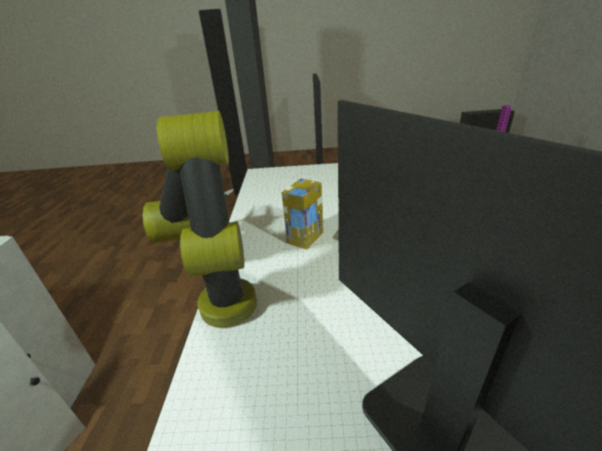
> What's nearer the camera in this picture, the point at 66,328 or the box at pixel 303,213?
box at pixel 303,213
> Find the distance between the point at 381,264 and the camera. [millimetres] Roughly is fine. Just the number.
469
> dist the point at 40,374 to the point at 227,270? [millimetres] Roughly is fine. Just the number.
1026
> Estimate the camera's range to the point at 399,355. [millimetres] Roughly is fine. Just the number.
588
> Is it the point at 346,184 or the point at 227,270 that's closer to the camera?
point at 346,184
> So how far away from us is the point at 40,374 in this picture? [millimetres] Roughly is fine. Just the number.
1129
